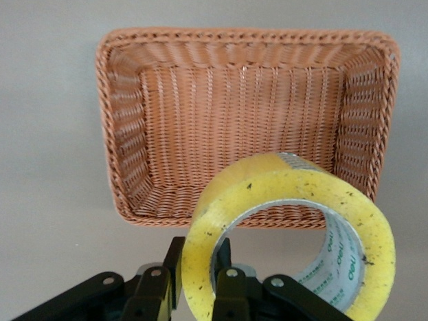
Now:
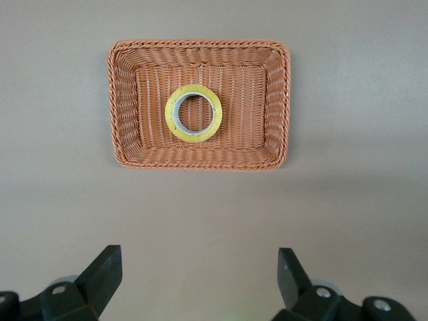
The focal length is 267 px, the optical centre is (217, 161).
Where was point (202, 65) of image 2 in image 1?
[246, 67]
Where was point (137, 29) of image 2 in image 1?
[142, 7]
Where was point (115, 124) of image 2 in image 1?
[113, 164]
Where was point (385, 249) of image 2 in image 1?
out of view
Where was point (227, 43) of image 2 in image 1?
[297, 37]
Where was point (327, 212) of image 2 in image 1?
[405, 267]
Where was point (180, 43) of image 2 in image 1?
[218, 35]
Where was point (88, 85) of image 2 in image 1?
[68, 96]
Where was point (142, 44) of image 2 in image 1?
[154, 36]
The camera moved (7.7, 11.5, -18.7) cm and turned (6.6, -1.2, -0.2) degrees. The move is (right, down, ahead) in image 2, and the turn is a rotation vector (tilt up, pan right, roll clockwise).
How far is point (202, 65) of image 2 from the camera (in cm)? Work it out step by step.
Match in image 1: (246, 67)
Lens distortion: small
With the camera's turn undone = (246, 67) rotated by (-6.6, 1.2, 0.2) degrees = (251, 100)
Disparity in x = 251 − 202 = 49 px
Pixels from centre = 251 − 217 = 34 px
Depth = (focal length × move right − pixels from centre × move ahead) ÷ disparity = (267 × 7.7 − 34 × (-18.7)) ÷ 49 = (2055.9 − (-635.8)) ÷ 49 = 2691.7 ÷ 49 = 54.9 cm
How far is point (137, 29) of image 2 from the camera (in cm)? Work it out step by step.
Match in image 1: (142, 7)
Lens distortion: small
With the camera's turn undone = (142, 7) rotated by (-6.6, 1.2, 0.2) degrees = (152, 46)
Disparity in y = 46 − 29 = 17 px
Pixels from centre = 46 − 161 = -115 px
Depth = (focal length × move down − pixels from centre × move ahead) ÷ disparity = (267 × 11.5 − (-115) × (-18.7)) ÷ 17 = (3070.5 − 2150.5) ÷ 17 = 920 ÷ 17 = 54.1 cm
